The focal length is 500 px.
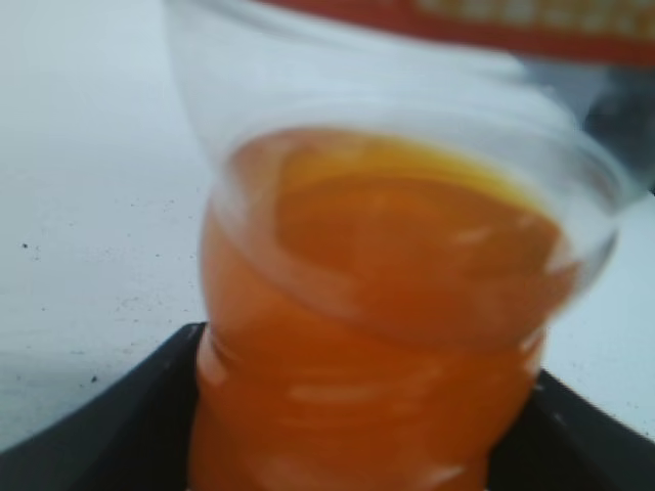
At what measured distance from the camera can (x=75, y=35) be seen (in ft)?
1.160

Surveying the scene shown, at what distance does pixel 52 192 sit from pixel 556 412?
20.6cm

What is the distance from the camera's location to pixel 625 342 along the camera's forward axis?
0.181m

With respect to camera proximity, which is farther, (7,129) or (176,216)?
(7,129)

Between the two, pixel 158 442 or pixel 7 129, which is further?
pixel 7 129

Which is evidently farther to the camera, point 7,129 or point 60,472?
point 7,129

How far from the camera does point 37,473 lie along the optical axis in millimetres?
60

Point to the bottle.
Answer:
[379,308]

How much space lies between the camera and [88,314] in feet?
0.533

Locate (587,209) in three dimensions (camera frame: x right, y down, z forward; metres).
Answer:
(0.131, -0.010, 0.256)

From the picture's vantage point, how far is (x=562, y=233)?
236 mm

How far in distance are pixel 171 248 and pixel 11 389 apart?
2.76 inches

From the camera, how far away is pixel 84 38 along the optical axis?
0.352m

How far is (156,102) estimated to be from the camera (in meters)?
0.290

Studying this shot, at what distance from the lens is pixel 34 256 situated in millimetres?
181

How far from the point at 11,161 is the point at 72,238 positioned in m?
0.067

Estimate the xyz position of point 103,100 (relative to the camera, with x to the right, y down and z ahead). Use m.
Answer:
(-0.125, -0.072, 0.284)

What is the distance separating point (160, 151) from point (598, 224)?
0.708ft
